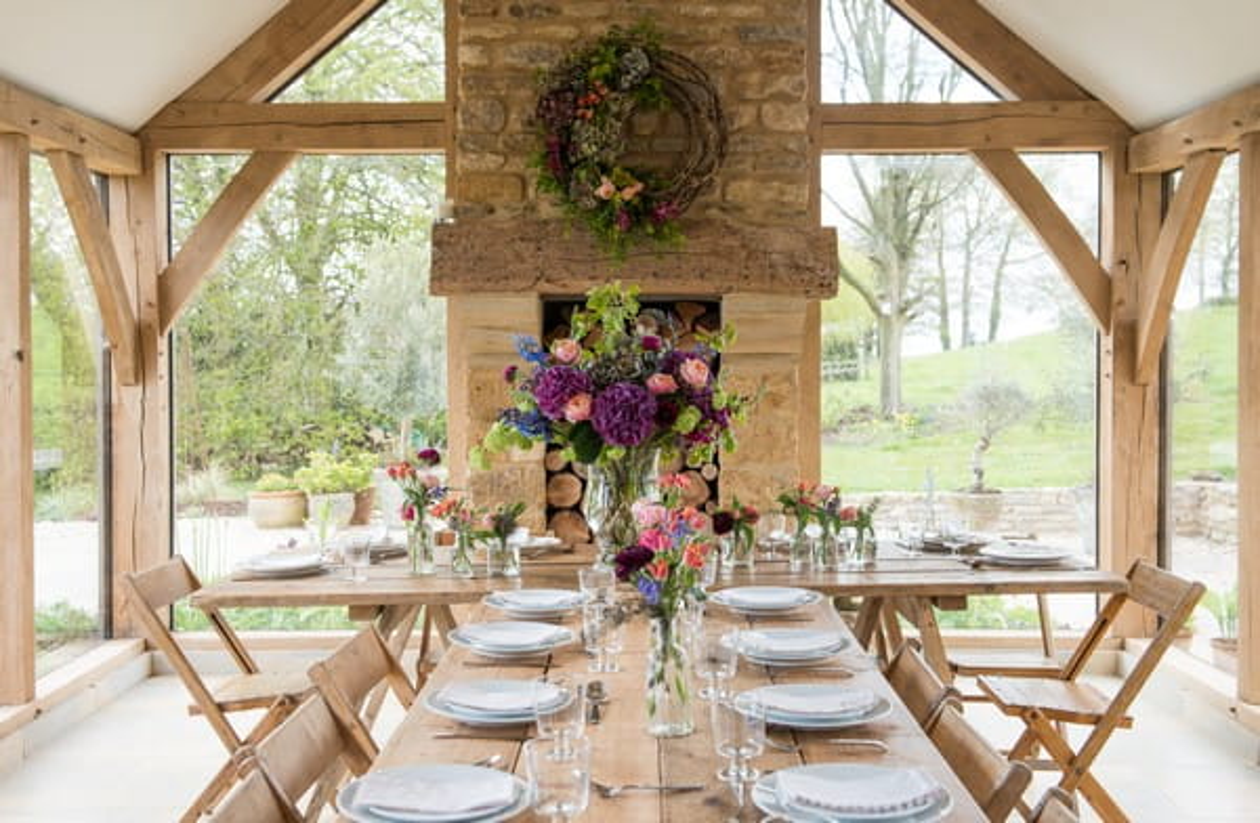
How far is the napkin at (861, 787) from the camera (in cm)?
180.9
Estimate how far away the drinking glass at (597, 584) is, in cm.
261.3
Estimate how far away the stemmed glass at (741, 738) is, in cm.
189.4
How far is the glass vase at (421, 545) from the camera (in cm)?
379.9
